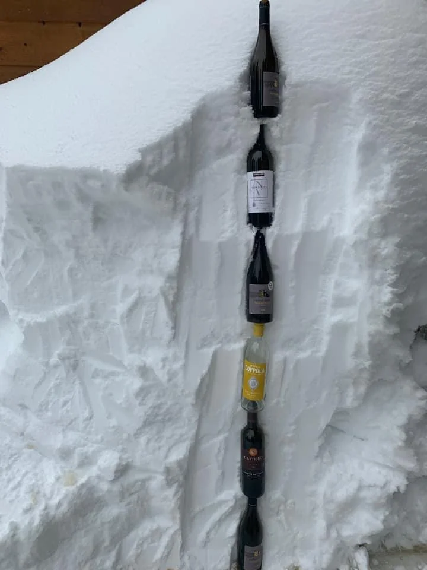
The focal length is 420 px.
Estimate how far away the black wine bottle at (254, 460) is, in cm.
94.9
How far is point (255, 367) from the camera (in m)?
0.920
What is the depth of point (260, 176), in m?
0.871
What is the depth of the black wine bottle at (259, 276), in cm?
89.5
